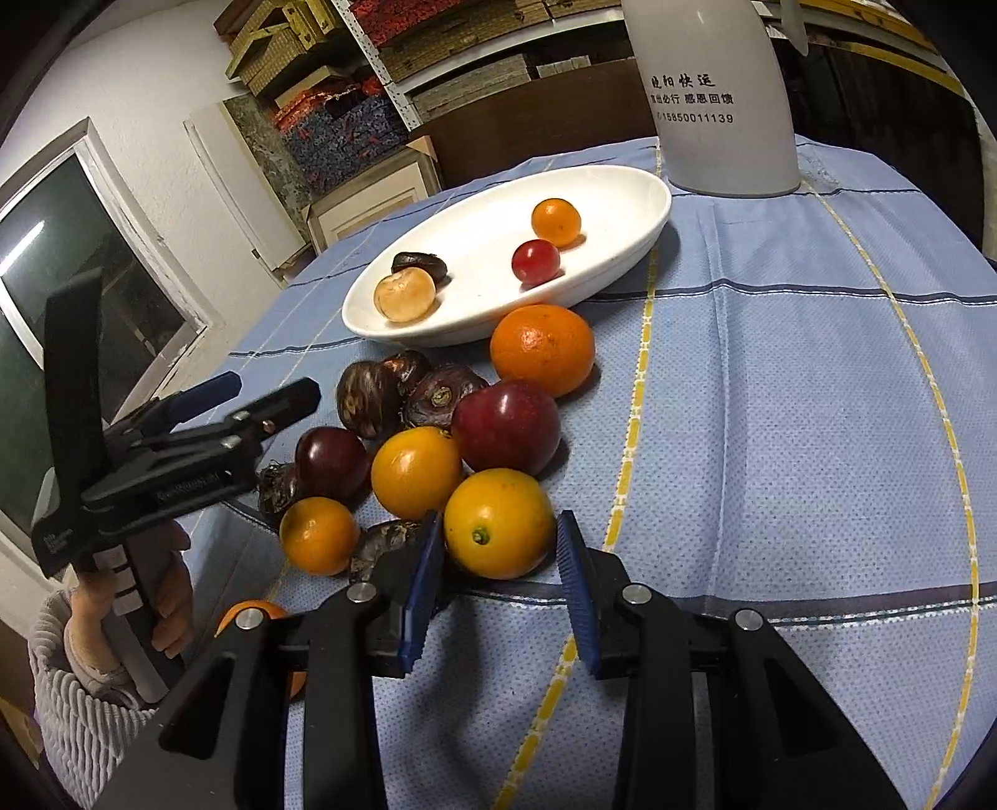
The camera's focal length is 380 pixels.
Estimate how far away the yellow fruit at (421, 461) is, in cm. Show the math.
Actual size ≈ 3.7 cm
Endpoints: (389, 511), (442, 431)
Apparent size = √((442 − 389)² + (511 − 431)²) = 96 px
Distance = focal length × actual size / apparent size = 380 × 3.7 / 96 = 14.6 cm
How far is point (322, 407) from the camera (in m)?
0.26
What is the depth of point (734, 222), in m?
0.21
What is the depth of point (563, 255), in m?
0.25
